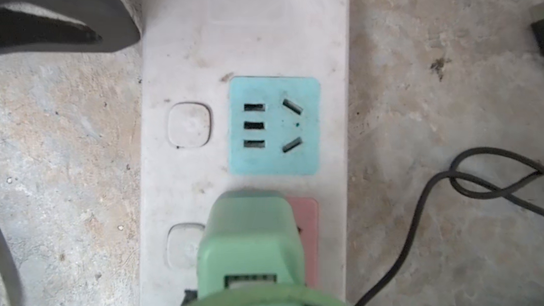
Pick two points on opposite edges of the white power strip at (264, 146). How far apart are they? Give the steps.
Actual size ≈ 7.6 cm
Edges: (142, 146), (346, 147)
Size in the image = √((346 - 142)² + (147 - 146)²) = 204 px
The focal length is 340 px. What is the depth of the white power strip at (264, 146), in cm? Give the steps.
Depth = focal length × actual size / size in the image = 340 × 7.6 / 204 = 12.7 cm
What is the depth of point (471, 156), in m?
0.16
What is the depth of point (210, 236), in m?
0.08
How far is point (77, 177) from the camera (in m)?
0.15
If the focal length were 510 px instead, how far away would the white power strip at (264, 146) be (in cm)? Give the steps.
Depth = focal length × actual size / size in the image = 510 × 7.6 / 204 = 19.0 cm
